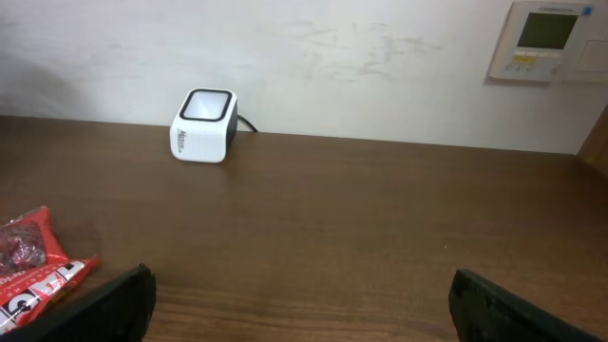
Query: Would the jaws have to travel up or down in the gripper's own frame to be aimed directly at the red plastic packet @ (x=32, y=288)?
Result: down
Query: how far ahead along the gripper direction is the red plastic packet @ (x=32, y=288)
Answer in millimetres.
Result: 110mm
